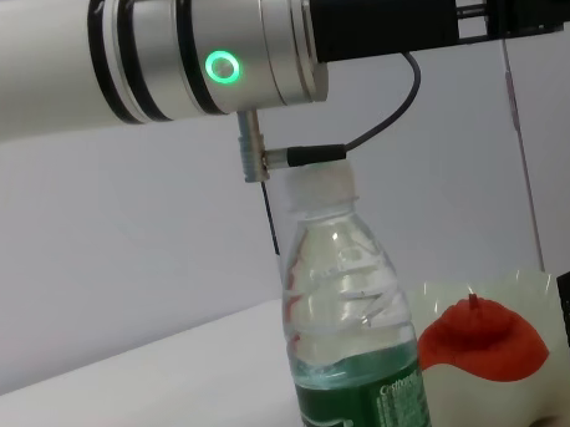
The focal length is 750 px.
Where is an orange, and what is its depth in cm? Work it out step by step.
Pixel: (483, 346)
Opposite edges: (427, 328), (546, 348)
Apparent span = sqrt((546 - 427)**2 + (348 - 328)**2) = 121 px
Actual span ~ 7.3 cm
Depth = focal length * actual span / apparent span = 750 * 7.3 / 121 = 45.2 cm
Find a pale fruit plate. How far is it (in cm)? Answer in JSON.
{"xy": [508, 421], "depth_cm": 40.6}
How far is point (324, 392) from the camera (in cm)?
32.8
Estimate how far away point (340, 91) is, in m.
0.775
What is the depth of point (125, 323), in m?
0.820
